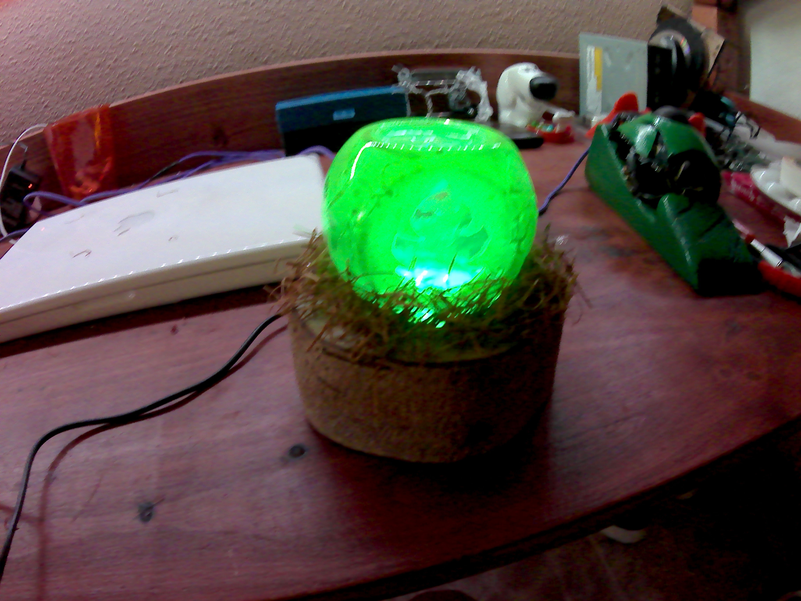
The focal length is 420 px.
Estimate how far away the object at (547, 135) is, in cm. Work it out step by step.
Edge pixels: (525, 128), (572, 129)
Real size ≈ 5.2 cm
Apparent size = sqrt((572 - 525)^2 + (129 - 128)^2) = 47 px
Depth = focal length * real size / apparent size = 420 * 5.2 / 47 = 46.5 cm
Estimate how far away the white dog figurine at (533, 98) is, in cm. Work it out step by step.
Edge pixels: (498, 111), (574, 112)
Real size ≈ 9.3 cm
Apparent size = sqrt((574 - 498)^2 + (112 - 111)^2) = 76 px
Depth = focal length * real size / apparent size = 420 * 9.3 / 76 = 51.4 cm
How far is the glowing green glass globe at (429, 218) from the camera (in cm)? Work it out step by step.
Edge pixels: (322, 206), (537, 207)
Real size ≈ 8.1 cm
Apparent size = sqrt((537 - 322)^2 + (207 - 206)^2) = 215 px
Depth = focal length * real size / apparent size = 420 * 8.1 / 215 = 15.8 cm
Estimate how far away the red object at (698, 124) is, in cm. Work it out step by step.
Edge pixels: (688, 118), (706, 135)
Real size ≈ 2.2 cm
Apparent size = sqrt((706 - 688)^2 + (135 - 118)^2) = 25 px
Depth = focal length * real size / apparent size = 420 * 2.2 / 25 = 37.0 cm
